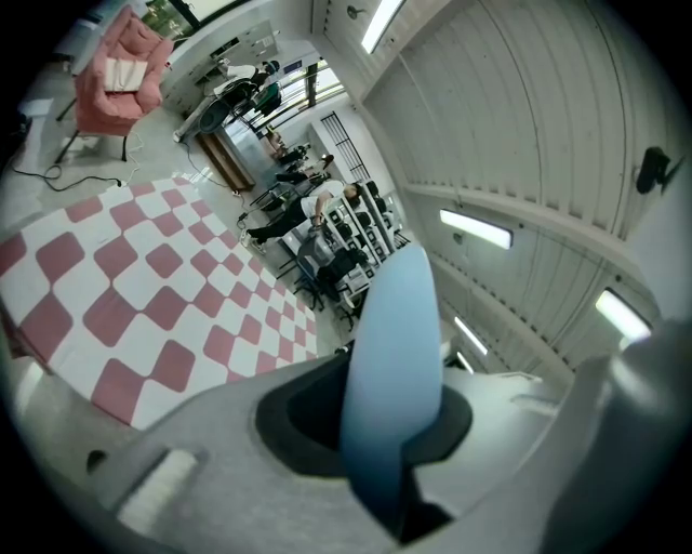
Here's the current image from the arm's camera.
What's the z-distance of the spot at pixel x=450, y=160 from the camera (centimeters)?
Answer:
189.3 centimeters
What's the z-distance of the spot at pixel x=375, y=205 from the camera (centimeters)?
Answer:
289.4 centimeters
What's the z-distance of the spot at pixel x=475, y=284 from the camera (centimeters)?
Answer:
305.9 centimeters
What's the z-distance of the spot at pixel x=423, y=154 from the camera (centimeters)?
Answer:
229.2 centimeters
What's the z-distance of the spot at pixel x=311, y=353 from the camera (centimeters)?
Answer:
60.5 centimeters
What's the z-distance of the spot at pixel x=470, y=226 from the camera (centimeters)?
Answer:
184.9 centimeters
